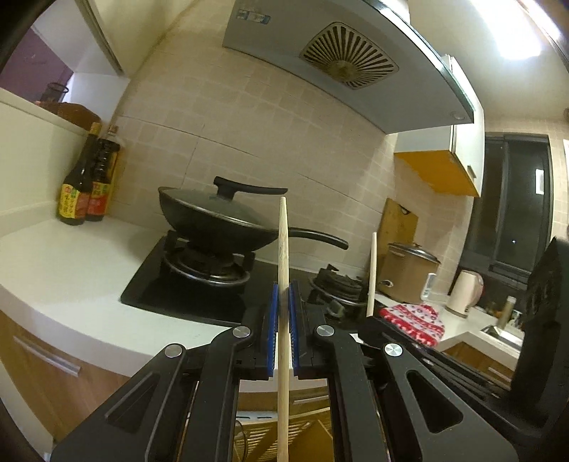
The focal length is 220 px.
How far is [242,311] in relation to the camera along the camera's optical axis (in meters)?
0.363

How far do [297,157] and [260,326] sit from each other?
2.698 feet

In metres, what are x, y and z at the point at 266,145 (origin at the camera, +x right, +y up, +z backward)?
(-0.069, 0.339, -0.771)

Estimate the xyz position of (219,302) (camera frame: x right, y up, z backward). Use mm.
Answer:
(-116, -118, -362)

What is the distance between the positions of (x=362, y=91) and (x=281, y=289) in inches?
36.25

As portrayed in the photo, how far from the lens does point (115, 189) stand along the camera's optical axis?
0.590 m

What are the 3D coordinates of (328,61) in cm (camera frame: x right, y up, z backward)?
(15.7, 62.7, -58.9)

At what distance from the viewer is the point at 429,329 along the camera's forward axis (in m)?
0.483

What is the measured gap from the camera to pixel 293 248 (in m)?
0.900

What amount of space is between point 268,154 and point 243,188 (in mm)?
344

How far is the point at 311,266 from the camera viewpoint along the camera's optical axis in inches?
37.42

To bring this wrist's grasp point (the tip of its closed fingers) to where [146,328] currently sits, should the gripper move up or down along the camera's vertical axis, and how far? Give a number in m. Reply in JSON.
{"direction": "down", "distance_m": 0.082}

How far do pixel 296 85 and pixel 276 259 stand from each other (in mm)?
738

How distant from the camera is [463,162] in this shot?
73.4 centimetres

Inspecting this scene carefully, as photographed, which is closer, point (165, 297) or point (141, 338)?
point (141, 338)

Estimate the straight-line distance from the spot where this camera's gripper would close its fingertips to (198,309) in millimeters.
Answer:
241

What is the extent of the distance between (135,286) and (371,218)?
1012 mm

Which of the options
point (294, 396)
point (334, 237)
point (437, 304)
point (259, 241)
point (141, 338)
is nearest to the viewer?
point (141, 338)

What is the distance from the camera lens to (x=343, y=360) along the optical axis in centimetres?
6.0

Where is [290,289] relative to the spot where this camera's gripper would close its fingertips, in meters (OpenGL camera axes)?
(0.003, 0.006, 0.017)

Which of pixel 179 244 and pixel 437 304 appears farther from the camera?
pixel 437 304

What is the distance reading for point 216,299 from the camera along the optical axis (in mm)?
368

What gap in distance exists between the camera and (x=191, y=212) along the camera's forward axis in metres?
0.367

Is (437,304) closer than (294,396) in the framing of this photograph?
No

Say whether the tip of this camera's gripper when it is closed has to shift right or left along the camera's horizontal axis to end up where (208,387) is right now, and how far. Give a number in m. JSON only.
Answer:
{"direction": "left", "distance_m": 0.022}

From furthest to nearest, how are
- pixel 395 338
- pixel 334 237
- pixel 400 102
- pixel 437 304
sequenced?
pixel 437 304 > pixel 400 102 > pixel 334 237 > pixel 395 338

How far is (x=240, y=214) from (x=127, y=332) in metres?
0.303
